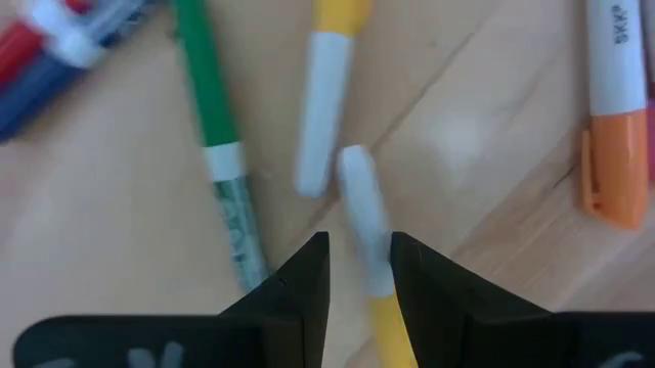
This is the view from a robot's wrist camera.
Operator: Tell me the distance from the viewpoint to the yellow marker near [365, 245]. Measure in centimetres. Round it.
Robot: 11cm
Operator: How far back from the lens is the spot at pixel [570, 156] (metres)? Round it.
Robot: 0.11m
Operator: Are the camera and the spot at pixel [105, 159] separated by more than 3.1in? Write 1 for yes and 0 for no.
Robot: 1
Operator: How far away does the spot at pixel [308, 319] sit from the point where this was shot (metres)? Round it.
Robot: 0.06m
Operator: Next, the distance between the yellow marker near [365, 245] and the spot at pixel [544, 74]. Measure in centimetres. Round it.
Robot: 8cm
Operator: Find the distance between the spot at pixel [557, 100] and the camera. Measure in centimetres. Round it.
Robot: 10cm
